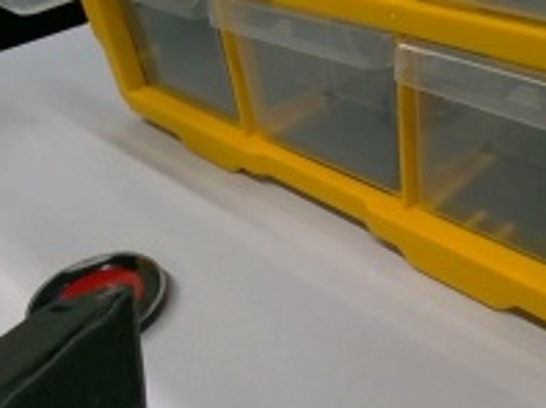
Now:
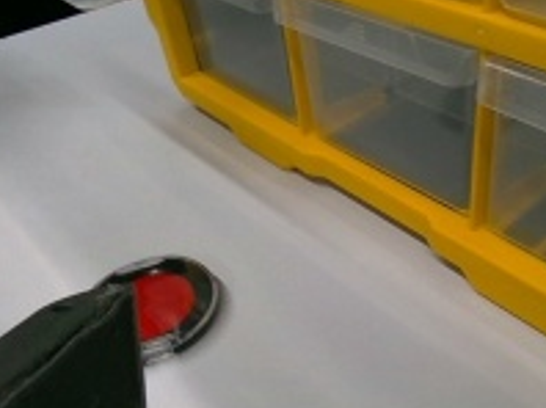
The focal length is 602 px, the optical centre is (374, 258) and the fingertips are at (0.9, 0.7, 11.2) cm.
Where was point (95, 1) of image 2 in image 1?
[34, 6]
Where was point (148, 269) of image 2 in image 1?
[97, 266]
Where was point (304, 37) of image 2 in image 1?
[240, 38]
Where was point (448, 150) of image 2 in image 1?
[384, 142]
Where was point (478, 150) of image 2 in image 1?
[403, 130]
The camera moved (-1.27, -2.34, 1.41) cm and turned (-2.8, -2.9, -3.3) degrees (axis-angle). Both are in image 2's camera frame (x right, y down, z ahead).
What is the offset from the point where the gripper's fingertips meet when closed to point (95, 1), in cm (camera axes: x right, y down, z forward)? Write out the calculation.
Match in image 1: (34, 6)
Lens distortion: small
Corrected for the turn = (34, 6) rotated by (2.8, 2.9, 3.3) degrees = (82, -40)
Shift in y = -40 - 1 = -41 px
Pixels from centre = -40 - 258 = -298 px
Depth = (focal length * move down - pixels from centre * move ahead) / shift = (602 * (-2.34) - (-298) * 1.41) / (-41) = (-1408.68 - (-420.18)) / (-41) = -988.5 / (-41) = 24.1 cm
Right of the camera: about -11.3 cm
Down from the camera: about -10.4 cm
From the fingertips = (right, down, depth) - fingertips = (-11.3, -10.4, 24.1) - (0.9, 0.7, 11.2) = (-12.2, -11.1, 12.9) cm
If I closed now, would that point be between the fingertips? no
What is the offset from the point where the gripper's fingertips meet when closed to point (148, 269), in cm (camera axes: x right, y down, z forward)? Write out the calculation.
Match in image 1: (97, 266)
Lens distortion: small
Corrected for the turn = (97, 266) rotated by (2.8, 2.9, 3.3) degrees = (134, 222)
Shift in y = 222 - 269 = -47 px
Pixels from centre = 222 - 258 = -36 px
Depth = (focal length * move down - pixels from centre * move ahead) / shift = (602 * (-2.34) - (-36) * 1.41) / (-47) = (-1408.68 - (-50.76)) / (-47) = -1357.92 / (-47) = 28.9 cm
Right of the camera = (x - centre x) * depth / focal length = (148 - 374) * 28.9 / 602 = -10.8 cm
Down from the camera = (y - centre y) * depth / focal length = (269 - 258) * 28.9 / 602 = 0.5 cm
From the fingertips = (right, down, depth) - fingertips = (-10.8, 0.5, 28.9) - (0.9, 0.7, 11.2) = (-11.7, -0.2, 17.7) cm
If I closed now, would that point be between the fingertips? no
